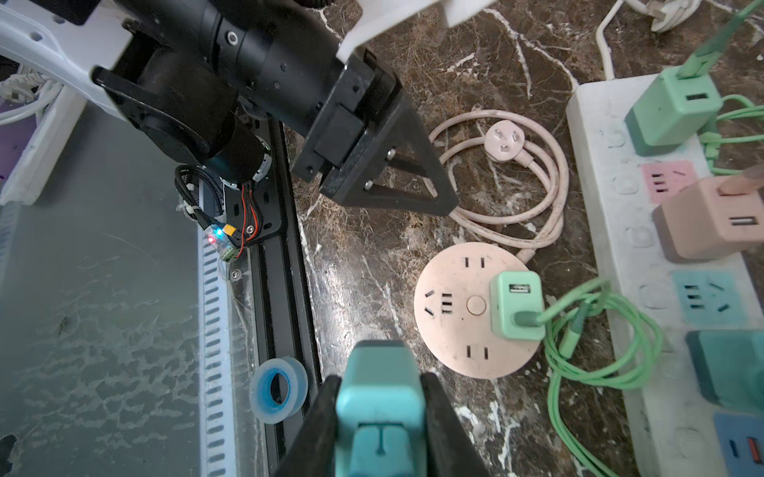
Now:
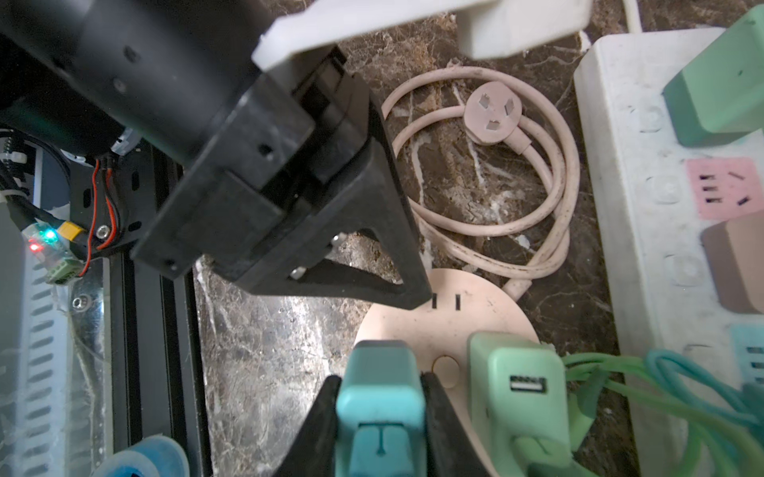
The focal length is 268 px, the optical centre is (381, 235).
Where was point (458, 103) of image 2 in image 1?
[481, 134]
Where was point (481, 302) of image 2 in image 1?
[498, 262]
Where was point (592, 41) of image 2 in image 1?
[578, 84]
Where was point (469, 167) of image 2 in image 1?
[490, 178]
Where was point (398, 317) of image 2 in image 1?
[443, 272]
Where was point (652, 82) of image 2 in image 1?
[617, 113]
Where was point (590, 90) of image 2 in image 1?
[575, 120]
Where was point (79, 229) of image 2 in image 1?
[234, 229]
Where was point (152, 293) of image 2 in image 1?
[278, 268]
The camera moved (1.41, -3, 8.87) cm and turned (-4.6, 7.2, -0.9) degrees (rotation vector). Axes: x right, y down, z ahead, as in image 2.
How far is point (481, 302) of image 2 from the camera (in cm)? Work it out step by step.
In image 1: (498, 262)
Lens distortion: small
With the camera's turn undone = (498, 262) rotated by (4.6, -7.2, 0.9) degrees = (459, 241)
Disparity in y = 241 - 302 = -61 px
Pixels from centre = 241 - 235 = 6 px
Depth = (focal length · move down - pixels from centre · move ahead) / disparity = (268 · (-3) - 6 · 8.87) / (-61) = (-804 - 53.22) / (-61) = -857.22 / (-61) = 14.1 cm
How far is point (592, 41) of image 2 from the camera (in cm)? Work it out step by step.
In image 1: (578, 84)
Lens distortion: small, but non-square pixels can throw off triangulation
Estimated depth ≈ 20.8 cm
